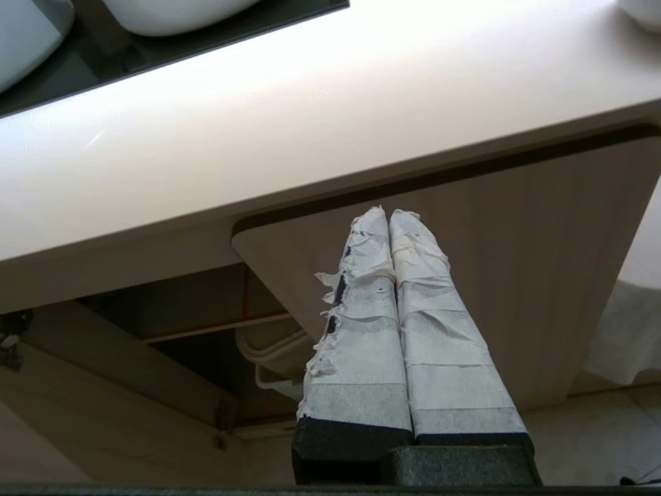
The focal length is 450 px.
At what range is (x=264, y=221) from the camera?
42.5cm

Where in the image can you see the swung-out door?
[460, 275]

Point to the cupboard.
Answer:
(197, 324)

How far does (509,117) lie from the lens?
36.4 centimetres

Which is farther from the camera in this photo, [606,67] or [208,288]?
[208,288]

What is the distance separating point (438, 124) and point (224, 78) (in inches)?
11.08

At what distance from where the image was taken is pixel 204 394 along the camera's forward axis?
3.505 feet

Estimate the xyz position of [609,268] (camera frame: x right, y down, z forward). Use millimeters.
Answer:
(342, 25, 529)

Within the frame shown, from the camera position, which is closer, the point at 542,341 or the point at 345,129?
the point at 345,129

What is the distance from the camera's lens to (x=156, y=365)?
930mm

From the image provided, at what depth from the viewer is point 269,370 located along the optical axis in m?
1.04

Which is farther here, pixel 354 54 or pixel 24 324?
pixel 24 324

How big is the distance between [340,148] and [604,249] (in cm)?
32.8

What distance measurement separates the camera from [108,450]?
2.578ft

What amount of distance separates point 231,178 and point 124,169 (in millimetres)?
145

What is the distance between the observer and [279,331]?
921mm

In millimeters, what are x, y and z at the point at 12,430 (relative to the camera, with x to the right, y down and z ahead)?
(-443, 254, 636)

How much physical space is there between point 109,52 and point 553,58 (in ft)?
1.98

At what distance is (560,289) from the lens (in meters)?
0.57
